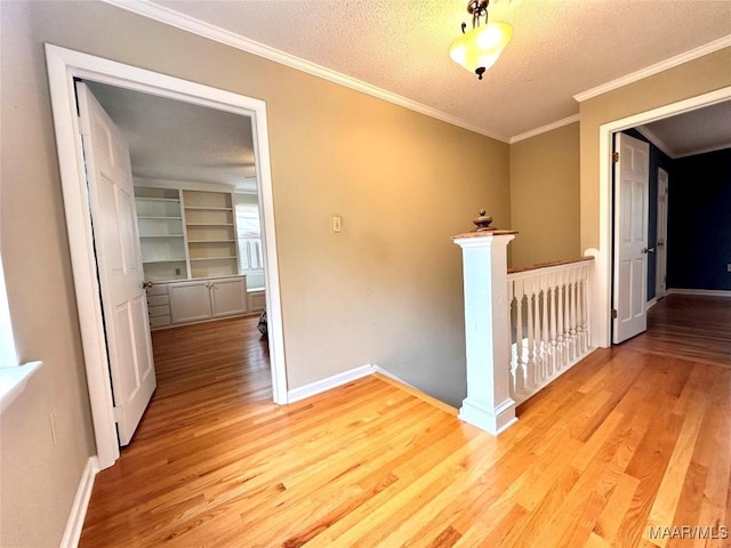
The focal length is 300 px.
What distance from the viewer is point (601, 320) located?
283cm

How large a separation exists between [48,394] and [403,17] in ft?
8.17

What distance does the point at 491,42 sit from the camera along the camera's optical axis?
1415 millimetres

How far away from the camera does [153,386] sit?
235 cm

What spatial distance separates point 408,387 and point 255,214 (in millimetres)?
5250

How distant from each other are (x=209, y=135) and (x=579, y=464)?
4017 mm

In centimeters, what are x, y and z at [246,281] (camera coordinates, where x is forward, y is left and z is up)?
(557, 225, -14)

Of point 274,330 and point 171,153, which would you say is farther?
point 171,153

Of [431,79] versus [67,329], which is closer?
[67,329]

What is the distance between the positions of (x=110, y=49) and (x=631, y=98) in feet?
12.2

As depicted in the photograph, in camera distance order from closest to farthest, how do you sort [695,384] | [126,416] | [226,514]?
[226,514] < [126,416] < [695,384]

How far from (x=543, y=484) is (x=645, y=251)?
3158 mm

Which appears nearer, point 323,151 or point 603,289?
point 323,151

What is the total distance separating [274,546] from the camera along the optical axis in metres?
1.07

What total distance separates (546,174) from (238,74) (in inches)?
137

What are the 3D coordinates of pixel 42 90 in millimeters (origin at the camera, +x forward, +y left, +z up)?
(1324, 1444, 820)

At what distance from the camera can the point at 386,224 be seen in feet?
8.60

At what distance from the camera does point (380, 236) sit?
2.58m

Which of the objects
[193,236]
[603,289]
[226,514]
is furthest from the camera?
[193,236]

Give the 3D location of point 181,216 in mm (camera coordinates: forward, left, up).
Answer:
(4996, 3114, 974)

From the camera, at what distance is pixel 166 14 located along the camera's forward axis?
5.22 feet

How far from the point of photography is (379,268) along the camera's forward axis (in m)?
2.58

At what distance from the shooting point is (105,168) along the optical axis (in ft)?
5.73
